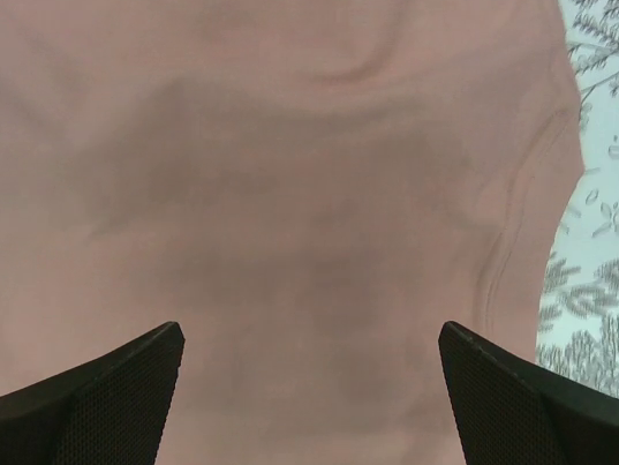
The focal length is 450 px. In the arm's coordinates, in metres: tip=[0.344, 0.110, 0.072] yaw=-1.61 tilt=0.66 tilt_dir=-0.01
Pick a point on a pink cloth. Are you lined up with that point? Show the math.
Pink cloth: at (317, 177)
Going straight down, the gripper lands at: (314, 286)
Gap right in the picture ≈ 0.002 m
Gap up in the picture ≈ 0.049 m
Picture right, in the arm's axes = (cos(yaw), sin(yaw)) = (cos(-1.61), sin(-1.61)) = (-0.039, -0.999)
Picture up, in the arm's axes = (-sin(yaw), cos(yaw)) = (0.999, -0.039)
Move = gap right · picture right + gap up · picture up = 0.002 · (-0.039, -0.999) + 0.049 · (0.999, -0.039) = (0.049, -0.004) m
New position = tip + move = (0.344, 0.110) + (0.049, -0.004) = (0.393, 0.106) m
Length of the move = √(0.049² + (-0.004)²) = 0.049 m
Lined up (within 0.02 m)? 0.049 ≥ 0.02, so no
